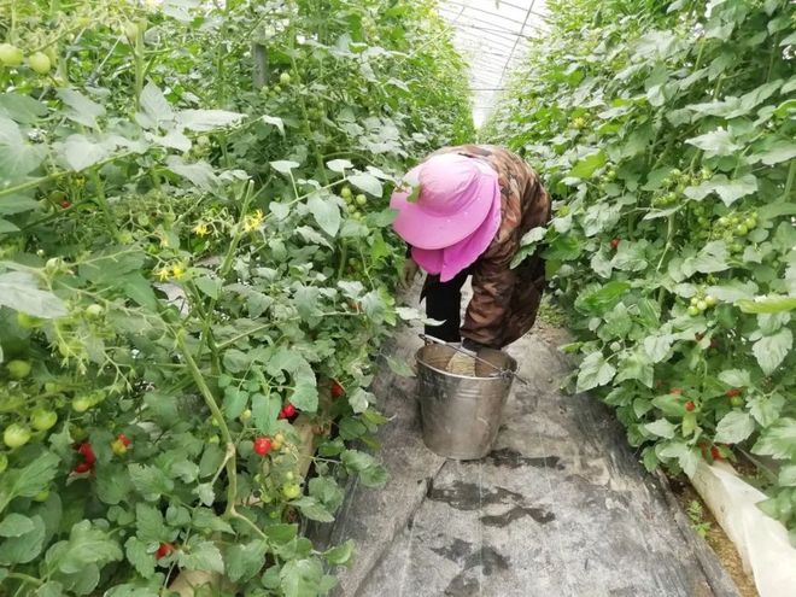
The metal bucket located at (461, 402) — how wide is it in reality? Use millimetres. Approximately 314 millimetres.
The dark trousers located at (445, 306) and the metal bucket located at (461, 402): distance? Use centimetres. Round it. Approximately 58 centimetres.
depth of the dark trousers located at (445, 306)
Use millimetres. Approximately 2557 millimetres.
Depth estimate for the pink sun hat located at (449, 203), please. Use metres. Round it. Approximately 2.03 metres.
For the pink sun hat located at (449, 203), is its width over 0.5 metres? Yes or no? No.
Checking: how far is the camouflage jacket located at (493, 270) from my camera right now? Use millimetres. Approximately 2189 millimetres.
